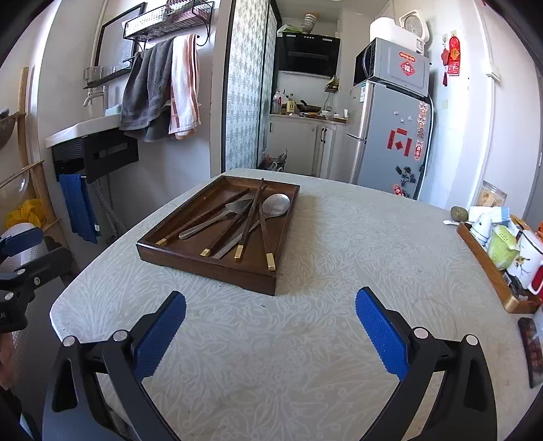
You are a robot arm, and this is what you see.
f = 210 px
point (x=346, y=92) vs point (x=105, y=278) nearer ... point (x=105, y=278)
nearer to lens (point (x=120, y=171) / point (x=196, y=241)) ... point (x=196, y=241)
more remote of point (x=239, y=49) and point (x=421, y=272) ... point (x=239, y=49)
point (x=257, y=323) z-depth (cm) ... 18.4
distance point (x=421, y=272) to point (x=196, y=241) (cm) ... 33.9
